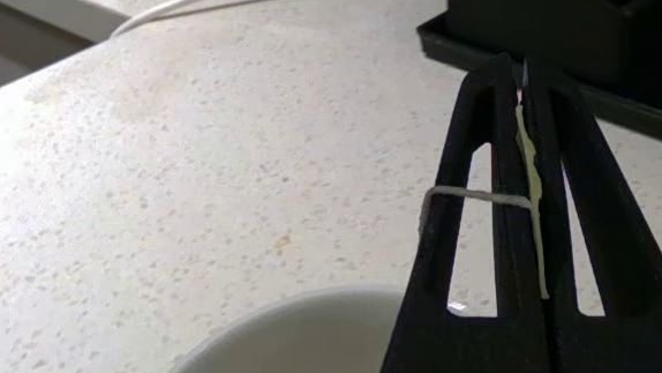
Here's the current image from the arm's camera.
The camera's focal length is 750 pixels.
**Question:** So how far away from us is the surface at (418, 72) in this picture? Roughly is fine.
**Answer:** It's about 46 cm away.

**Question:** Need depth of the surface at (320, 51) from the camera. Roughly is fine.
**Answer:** 49 cm or so.

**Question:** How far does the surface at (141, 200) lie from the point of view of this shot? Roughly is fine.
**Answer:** Close to 39 cm.

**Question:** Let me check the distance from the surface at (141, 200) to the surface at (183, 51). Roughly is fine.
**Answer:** Somewhere around 16 cm.

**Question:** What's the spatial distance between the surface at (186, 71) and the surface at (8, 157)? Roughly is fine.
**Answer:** Roughly 11 cm in a straight line.

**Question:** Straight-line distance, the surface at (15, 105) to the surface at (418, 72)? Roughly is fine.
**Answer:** Best guess: 24 cm.

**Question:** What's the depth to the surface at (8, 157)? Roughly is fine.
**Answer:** The surface at (8, 157) sits about 43 cm away.

